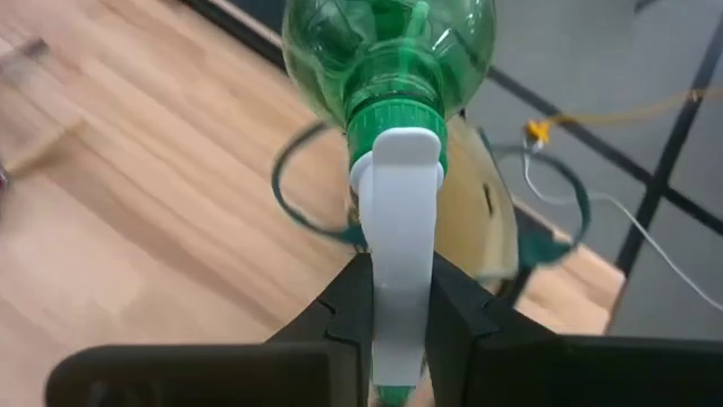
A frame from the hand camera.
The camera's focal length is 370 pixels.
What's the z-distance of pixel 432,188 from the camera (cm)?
8.6 cm
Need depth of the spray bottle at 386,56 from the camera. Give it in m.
0.119 m
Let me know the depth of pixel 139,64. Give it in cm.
46.1 cm
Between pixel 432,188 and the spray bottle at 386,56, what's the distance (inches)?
2.2 in
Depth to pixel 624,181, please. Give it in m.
1.543 m
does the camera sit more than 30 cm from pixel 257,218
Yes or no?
yes
